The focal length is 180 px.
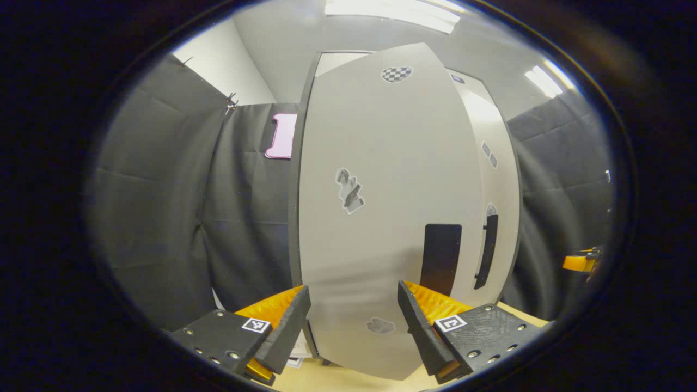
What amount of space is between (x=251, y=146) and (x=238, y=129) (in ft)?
0.619

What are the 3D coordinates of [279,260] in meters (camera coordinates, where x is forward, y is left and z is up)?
(0.747, 0.334, -0.336)

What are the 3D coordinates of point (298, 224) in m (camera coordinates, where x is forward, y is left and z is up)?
(0.298, 0.089, -0.051)

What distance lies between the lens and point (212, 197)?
701mm

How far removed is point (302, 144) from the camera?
1.023 ft

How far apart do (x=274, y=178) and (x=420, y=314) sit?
885 mm

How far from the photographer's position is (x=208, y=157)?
710mm

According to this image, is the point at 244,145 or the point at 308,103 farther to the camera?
the point at 244,145

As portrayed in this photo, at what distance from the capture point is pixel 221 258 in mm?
652

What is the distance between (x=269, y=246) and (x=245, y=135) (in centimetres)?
72.3

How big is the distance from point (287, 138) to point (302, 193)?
2.451 feet

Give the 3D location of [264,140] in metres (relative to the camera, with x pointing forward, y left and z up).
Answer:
(0.857, 0.476, 0.381)

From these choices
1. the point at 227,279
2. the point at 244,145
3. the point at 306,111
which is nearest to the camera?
the point at 306,111

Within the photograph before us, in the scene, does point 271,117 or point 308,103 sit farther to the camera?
point 271,117

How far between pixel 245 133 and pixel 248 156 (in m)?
0.186

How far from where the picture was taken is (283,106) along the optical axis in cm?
93.3

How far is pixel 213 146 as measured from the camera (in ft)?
2.433

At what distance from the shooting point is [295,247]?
295mm

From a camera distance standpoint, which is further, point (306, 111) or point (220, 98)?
point (220, 98)

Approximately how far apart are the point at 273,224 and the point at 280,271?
0.268 metres

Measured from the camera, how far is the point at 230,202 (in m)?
0.734

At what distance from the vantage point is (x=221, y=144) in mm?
768

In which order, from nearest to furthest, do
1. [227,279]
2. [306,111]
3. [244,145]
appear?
[306,111] → [227,279] → [244,145]
